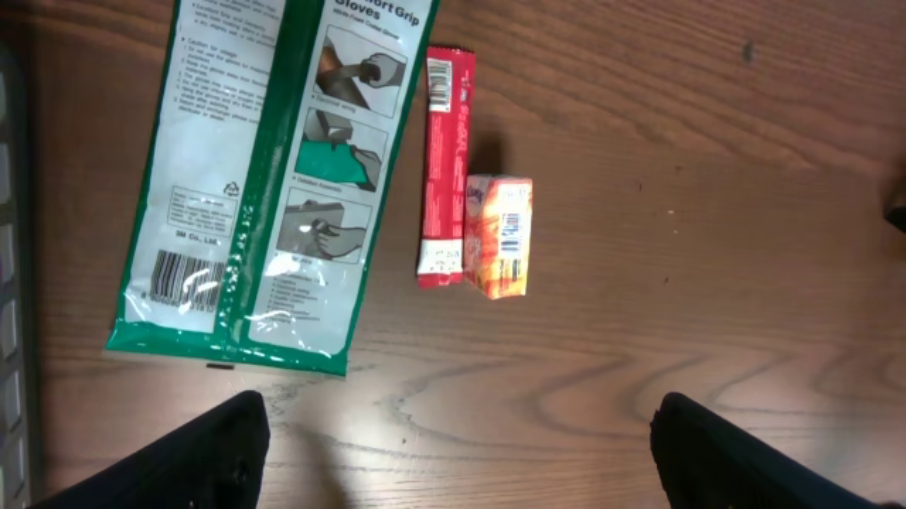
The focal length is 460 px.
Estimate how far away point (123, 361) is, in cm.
27.8
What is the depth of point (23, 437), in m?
0.235
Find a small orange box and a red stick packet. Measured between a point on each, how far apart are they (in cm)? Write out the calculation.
Small orange box: pixel (499, 195), depth ≈ 27.3 cm
Red stick packet: pixel (450, 62), depth ≈ 29.3 cm
Difference across the image ≈ 9.2 cm
Depth difference = 29.3 - 27.3 = 2.0 cm
Total distance = √(difference across the image² + depth difference²) = √(9.2² + 2.0²) = 9.4 cm
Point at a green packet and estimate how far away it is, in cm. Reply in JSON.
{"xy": [288, 89], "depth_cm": 26.0}
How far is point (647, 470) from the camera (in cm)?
43.0
